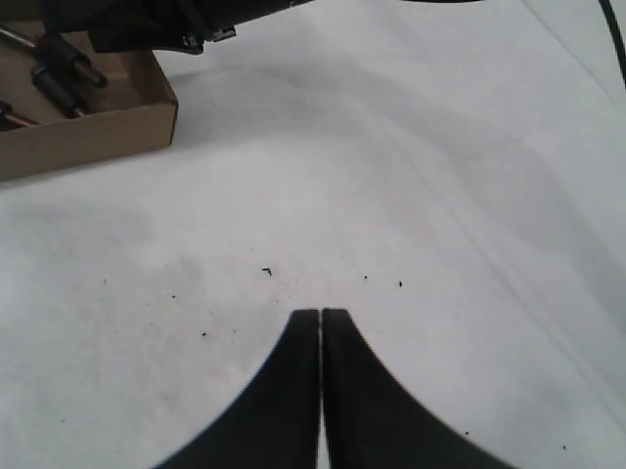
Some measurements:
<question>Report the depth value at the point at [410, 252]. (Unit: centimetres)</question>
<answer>40.9 centimetres</answer>
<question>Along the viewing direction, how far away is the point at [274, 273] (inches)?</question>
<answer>14.0 inches</answer>
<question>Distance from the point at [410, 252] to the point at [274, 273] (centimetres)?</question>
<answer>12.4 centimetres</answer>
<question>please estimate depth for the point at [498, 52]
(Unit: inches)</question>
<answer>25.0 inches</answer>
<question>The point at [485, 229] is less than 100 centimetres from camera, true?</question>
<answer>yes</answer>
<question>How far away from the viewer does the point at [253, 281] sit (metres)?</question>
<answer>0.345 metres</answer>
